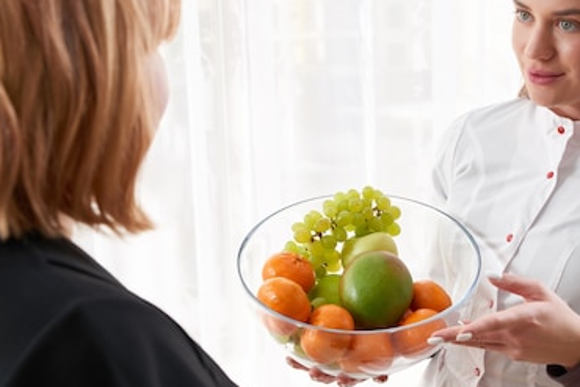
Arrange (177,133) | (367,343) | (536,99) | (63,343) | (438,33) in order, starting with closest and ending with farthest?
(63,343), (367,343), (536,99), (177,133), (438,33)

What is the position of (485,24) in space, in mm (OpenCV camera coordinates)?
(469, -407, 2311)

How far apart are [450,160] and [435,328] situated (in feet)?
1.51

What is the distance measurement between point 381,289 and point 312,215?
0.19m

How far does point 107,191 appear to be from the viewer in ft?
2.69

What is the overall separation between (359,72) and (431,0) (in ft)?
0.91

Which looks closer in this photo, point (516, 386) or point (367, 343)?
point (367, 343)

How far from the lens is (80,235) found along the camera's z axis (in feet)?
5.38

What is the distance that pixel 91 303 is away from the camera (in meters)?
0.72

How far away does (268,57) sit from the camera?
6.14 feet

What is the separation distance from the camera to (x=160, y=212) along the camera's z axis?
5.90ft

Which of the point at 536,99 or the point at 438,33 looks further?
the point at 438,33

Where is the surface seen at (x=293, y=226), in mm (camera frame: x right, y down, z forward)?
(6, 45, 1320)

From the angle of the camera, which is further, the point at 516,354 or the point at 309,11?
the point at 309,11

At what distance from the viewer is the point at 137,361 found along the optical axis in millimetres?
721

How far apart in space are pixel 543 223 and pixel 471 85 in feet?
3.43

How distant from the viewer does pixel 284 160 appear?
199cm

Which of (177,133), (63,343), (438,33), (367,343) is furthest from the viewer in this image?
(438,33)

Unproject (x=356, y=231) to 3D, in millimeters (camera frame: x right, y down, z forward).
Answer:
(91, 51, 1320)

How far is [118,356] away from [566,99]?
0.84 m

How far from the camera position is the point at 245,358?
1.96m

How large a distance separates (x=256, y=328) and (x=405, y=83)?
0.66 m

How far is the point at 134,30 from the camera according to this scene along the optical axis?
80cm
